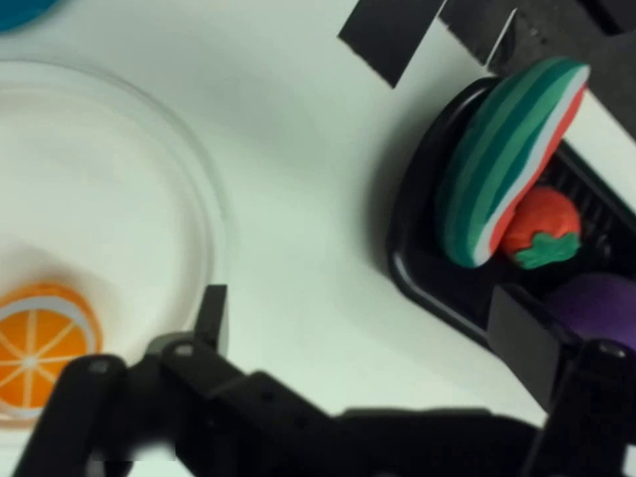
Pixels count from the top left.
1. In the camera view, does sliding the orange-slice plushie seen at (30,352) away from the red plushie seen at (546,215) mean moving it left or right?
Left.
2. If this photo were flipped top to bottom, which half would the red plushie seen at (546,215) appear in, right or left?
Right.
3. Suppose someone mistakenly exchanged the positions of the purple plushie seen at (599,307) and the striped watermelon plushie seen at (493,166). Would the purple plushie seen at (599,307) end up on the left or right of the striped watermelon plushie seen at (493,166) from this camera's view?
Left.
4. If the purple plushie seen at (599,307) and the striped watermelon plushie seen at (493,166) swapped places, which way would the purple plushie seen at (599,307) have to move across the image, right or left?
Left.
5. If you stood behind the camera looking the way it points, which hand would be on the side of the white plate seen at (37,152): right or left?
Left.
